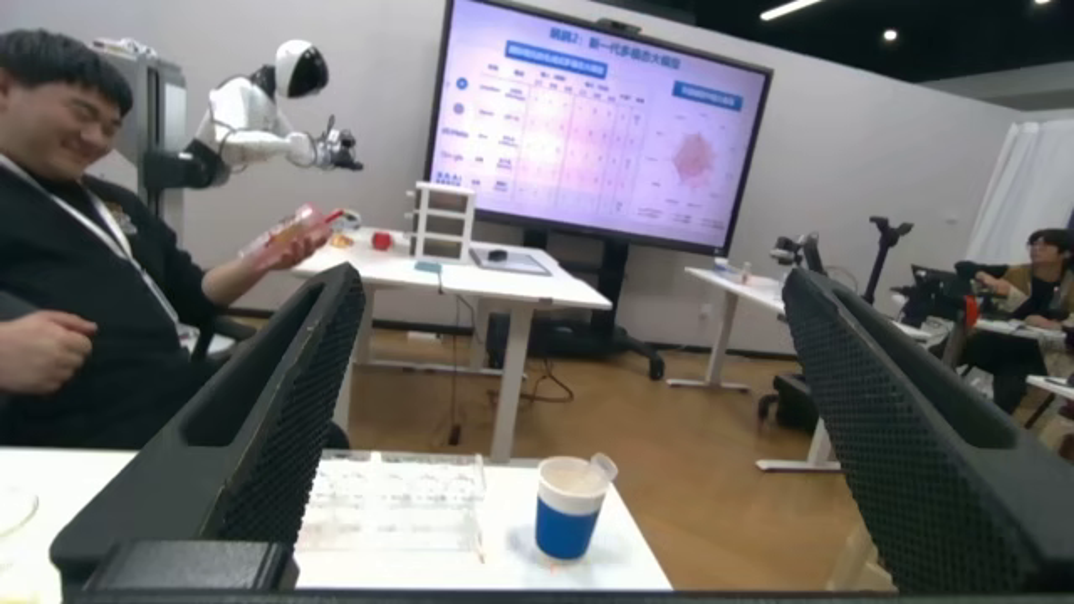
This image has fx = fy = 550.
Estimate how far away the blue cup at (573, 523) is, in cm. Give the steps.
Physical span ≈ 10.4 cm
Edge pixels: (571, 560), (577, 459)
Apparent span = √((577 - 571)² + (560 - 459)²) = 101 px
Depth = focal length × physical span / apparent span = 550 × 10.4 / 101 = 56.6 cm
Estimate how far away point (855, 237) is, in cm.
380.3
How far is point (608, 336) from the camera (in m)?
3.472
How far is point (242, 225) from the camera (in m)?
3.145
